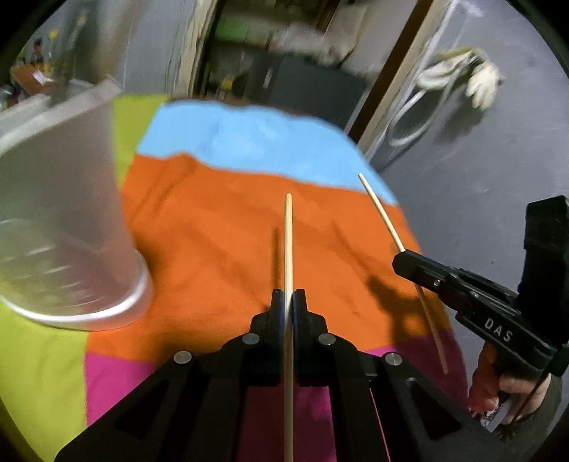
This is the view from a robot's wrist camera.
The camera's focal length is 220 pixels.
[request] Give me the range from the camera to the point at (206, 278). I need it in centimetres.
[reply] Maybe 14.5 cm.
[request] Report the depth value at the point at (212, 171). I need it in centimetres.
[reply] It's 21.1 cm away.
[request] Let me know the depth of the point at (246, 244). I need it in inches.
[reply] 6.8 in, roughly.
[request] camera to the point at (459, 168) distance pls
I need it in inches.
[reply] 20.8 in or so.
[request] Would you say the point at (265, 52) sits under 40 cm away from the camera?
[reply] no
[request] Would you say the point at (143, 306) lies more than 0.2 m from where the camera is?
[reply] no
